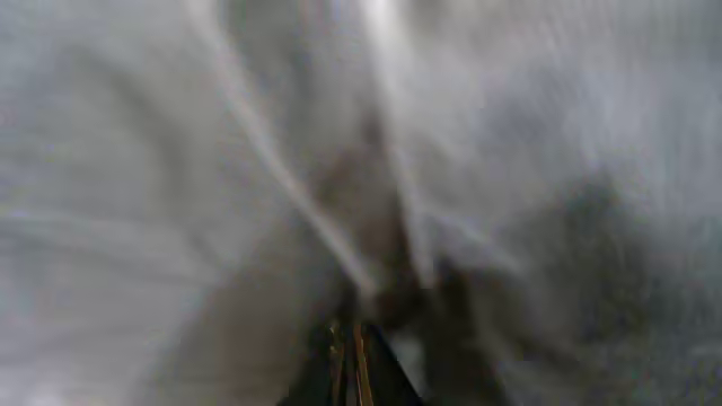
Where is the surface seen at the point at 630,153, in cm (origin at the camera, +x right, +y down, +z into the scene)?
(5.1, -0.9, 6.8)

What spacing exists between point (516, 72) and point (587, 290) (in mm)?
47

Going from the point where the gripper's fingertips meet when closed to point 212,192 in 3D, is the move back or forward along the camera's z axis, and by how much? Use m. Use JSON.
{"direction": "forward", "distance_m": 0.021}

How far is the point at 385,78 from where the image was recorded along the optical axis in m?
0.094

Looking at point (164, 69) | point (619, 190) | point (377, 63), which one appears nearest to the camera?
point (619, 190)

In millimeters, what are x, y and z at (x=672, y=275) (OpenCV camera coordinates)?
(57, 13, 66)

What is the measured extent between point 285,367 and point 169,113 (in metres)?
0.089

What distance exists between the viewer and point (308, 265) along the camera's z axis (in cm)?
10.4

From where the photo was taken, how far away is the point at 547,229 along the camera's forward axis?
0.254 feet

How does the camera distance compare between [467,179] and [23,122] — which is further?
[23,122]

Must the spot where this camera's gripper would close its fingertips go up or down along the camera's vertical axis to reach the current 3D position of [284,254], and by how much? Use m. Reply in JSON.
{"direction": "up", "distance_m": 0.020}

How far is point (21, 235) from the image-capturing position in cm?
13.0

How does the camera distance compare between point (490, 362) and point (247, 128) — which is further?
point (247, 128)

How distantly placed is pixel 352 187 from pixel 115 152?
0.089 meters

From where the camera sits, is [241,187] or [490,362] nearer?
[490,362]

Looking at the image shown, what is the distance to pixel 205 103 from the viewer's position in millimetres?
114

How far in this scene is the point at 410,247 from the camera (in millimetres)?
95

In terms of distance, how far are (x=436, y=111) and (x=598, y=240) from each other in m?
0.045

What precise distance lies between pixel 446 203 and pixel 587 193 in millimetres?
29

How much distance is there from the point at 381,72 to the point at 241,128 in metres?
0.045

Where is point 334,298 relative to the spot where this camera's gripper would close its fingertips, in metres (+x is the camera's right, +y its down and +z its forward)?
(-0.006, -0.008, 0.007)

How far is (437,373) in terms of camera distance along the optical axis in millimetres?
93

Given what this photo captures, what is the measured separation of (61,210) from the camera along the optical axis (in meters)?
0.130

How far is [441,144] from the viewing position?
8.9 cm

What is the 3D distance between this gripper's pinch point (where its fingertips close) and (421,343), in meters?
0.017

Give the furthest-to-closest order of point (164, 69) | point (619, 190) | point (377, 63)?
point (164, 69)
point (377, 63)
point (619, 190)

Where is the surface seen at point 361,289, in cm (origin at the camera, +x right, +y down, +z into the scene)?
(0.1, 2.4, 10.0)
